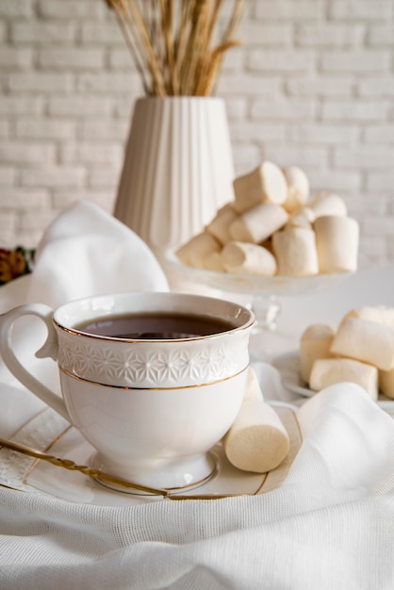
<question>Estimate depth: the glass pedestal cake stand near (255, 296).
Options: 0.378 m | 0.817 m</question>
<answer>0.817 m</answer>
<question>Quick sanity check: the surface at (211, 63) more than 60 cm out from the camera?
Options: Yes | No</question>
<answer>Yes</answer>
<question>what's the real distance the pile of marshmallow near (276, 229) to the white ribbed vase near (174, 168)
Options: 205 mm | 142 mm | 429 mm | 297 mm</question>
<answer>205 mm</answer>
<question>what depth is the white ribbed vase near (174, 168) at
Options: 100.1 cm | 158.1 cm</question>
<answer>100.1 cm</answer>
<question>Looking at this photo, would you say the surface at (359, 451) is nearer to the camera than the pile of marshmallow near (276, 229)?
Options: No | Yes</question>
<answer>Yes</answer>
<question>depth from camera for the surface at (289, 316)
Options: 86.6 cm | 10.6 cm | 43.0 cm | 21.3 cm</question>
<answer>86.6 cm</answer>
